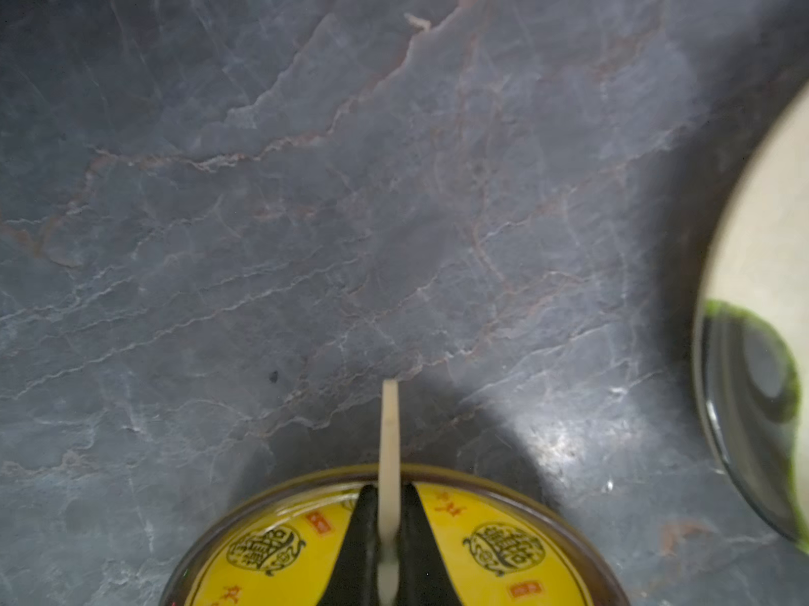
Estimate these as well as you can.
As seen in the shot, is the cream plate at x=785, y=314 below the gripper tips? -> No.
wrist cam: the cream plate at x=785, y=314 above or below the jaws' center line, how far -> Measured in the wrist cam image, the cream plate's vertical distance from the end effector's aim line is 1.6 in up.
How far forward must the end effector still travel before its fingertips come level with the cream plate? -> The cream plate lies ahead of the gripper tips, along the gripper axis, by 1.0 in.
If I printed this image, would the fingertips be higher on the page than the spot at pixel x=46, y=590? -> Yes.
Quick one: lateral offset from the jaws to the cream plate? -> Measured sideways from the fingers, the position of the cream plate is 4.6 in to the right.
